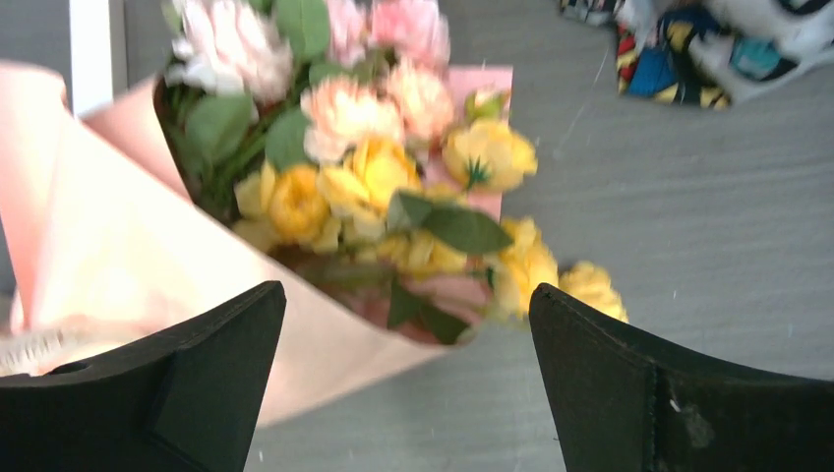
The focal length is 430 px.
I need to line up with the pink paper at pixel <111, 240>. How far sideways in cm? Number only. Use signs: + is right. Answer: -13.9
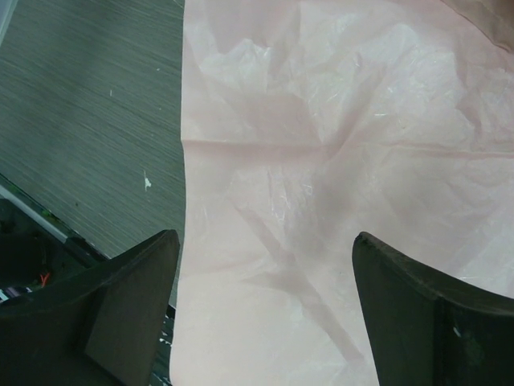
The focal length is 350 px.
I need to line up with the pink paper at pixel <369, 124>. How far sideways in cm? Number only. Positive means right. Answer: +9.0
